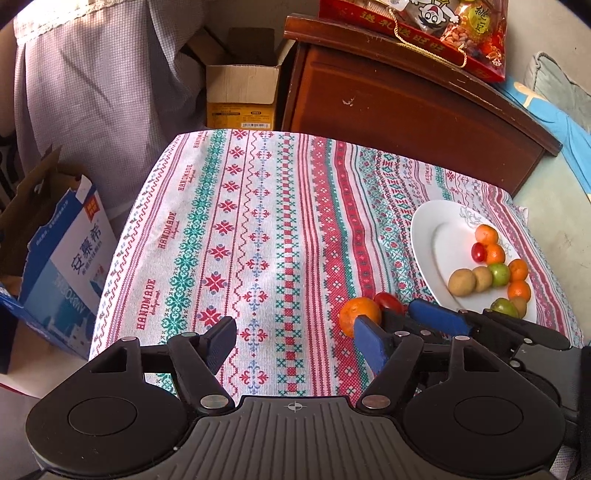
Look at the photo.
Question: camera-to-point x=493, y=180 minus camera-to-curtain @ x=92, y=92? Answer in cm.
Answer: 11.0

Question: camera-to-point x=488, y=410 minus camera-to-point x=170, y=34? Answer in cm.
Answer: -22.7

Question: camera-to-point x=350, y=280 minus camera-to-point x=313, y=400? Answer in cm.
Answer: 17.3

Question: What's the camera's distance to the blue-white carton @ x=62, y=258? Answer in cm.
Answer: 30.1

